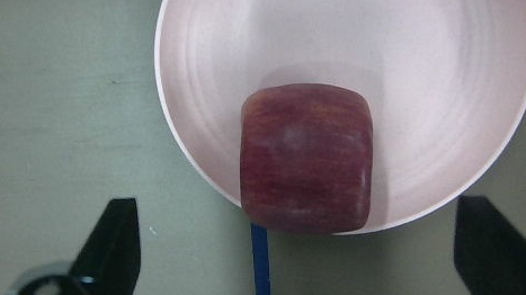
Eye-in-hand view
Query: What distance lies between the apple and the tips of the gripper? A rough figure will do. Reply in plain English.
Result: The distance from the fingertips to the apple is 3 in.
